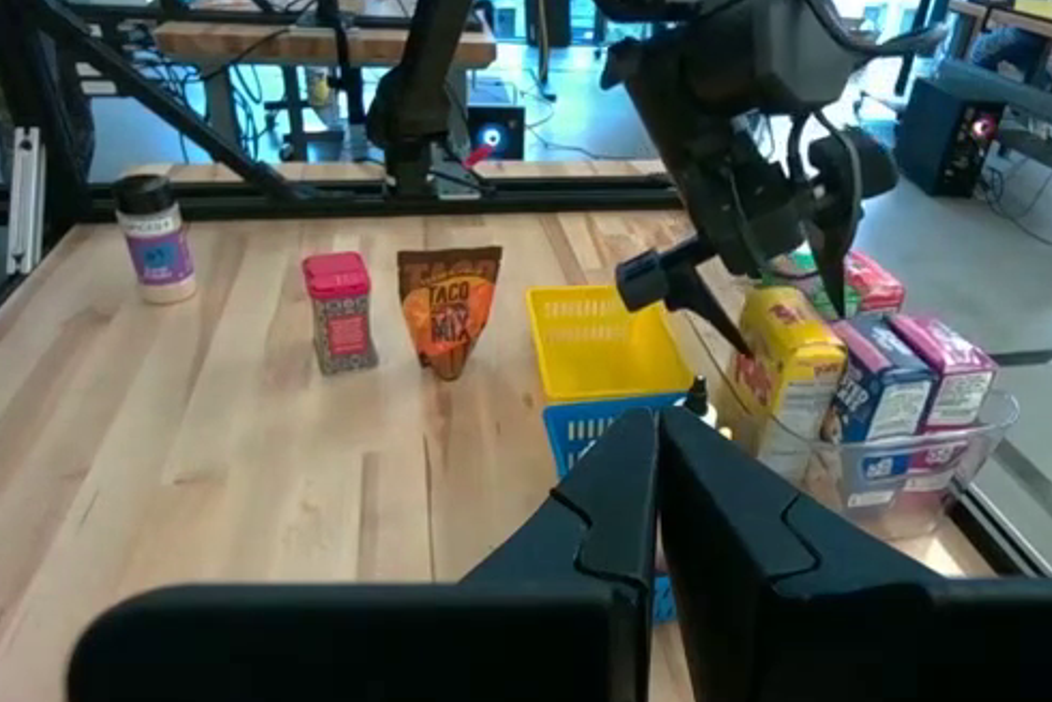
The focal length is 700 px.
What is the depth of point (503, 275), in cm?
74.0
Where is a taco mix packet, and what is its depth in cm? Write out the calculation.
Location: (447, 278)
Endpoints: (405, 316), (490, 312)
Size in pixels = sqrt((490 - 405)^2 + (316 - 312)^2) = 85 px
Actual size: about 6.8 cm
Depth = focal length * actual size / size in pixels = 700 * 6.8 / 85 = 56.0 cm
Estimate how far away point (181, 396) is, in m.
0.539
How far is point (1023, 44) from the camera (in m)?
3.208
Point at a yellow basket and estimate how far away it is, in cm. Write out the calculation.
Location: (604, 346)
Endpoints: (535, 346), (669, 335)
Size in pixels = sqrt((669 - 535)^2 + (346 - 335)^2) = 134 px
Actual size: about 11.7 cm
Depth = focal length * actual size / size in pixels = 700 * 11.7 / 134 = 61.1 cm
